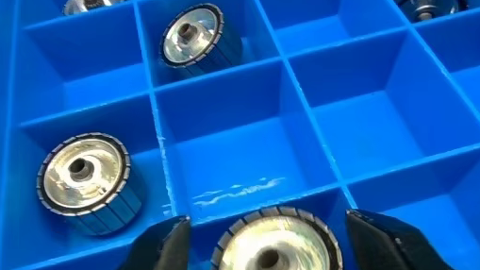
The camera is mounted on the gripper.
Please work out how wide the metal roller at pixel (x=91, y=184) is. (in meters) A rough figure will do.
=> 0.04
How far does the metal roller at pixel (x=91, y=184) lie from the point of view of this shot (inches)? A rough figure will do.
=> 5
